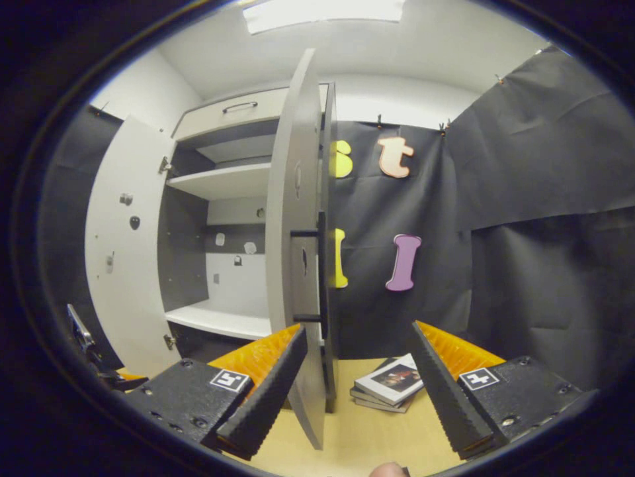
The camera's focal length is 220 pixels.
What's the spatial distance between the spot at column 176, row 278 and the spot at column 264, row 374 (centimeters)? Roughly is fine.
65 cm.
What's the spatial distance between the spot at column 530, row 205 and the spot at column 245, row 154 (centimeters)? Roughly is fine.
99 cm.
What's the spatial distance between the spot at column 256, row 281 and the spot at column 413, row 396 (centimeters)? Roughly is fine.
68 cm.
